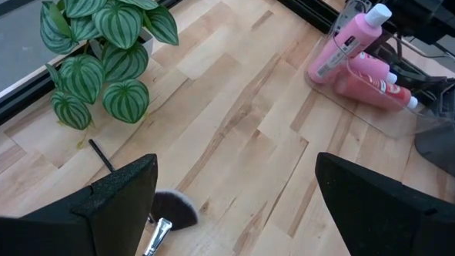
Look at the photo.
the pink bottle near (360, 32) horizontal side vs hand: right
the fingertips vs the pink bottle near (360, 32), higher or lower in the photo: lower
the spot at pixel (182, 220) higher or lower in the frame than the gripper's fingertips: lower
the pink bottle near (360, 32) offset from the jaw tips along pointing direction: 30.8 cm
